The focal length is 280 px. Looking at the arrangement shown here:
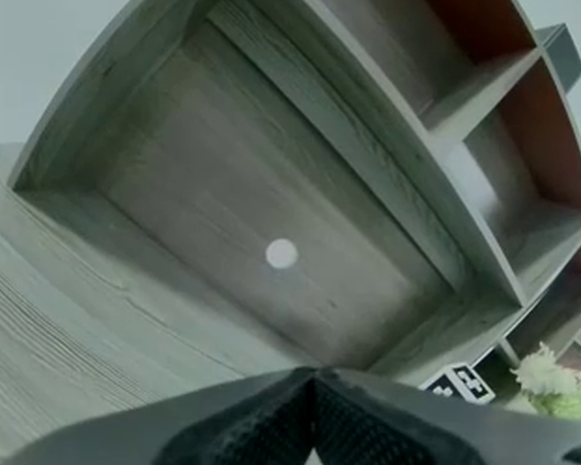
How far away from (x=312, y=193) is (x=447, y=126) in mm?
201

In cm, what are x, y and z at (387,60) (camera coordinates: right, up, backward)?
(13.1, 24.0, -34.1)

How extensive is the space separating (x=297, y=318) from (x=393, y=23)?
481 mm

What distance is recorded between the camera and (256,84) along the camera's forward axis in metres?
0.344

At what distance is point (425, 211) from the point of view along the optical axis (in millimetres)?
404

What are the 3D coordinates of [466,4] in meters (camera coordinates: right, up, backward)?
(0.222, 0.300, -0.266)

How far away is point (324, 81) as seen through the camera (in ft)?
1.084

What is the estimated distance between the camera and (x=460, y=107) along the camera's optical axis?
28.6 centimetres

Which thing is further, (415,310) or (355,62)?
(415,310)

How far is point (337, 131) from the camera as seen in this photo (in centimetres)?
36.0

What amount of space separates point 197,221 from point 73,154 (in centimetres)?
18.5

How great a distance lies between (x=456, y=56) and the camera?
13.49 inches

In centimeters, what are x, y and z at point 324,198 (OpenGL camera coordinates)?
(4.9, 5.0, -40.9)

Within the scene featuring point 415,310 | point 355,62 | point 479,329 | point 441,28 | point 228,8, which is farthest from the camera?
point 415,310

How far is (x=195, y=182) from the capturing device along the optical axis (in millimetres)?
382

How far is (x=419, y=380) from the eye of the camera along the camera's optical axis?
1.359ft

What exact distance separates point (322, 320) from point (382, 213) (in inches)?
8.28

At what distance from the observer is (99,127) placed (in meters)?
0.315

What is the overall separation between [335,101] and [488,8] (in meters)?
0.235

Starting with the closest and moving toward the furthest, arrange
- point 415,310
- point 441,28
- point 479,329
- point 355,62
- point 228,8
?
point 355,62 → point 228,8 → point 441,28 → point 479,329 → point 415,310

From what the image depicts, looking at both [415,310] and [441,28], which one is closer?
[441,28]

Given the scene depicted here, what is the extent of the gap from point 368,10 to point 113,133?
383 mm

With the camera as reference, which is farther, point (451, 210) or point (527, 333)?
point (527, 333)
